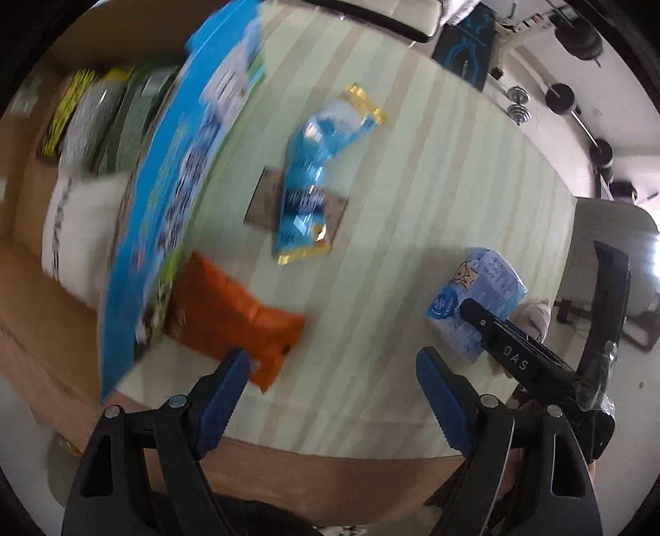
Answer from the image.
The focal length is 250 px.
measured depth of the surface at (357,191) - 0.19 m
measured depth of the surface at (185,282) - 0.18 m
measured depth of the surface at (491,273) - 0.20 m
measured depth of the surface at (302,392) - 0.22 m
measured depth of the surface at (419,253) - 0.21 m
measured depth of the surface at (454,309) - 0.21 m
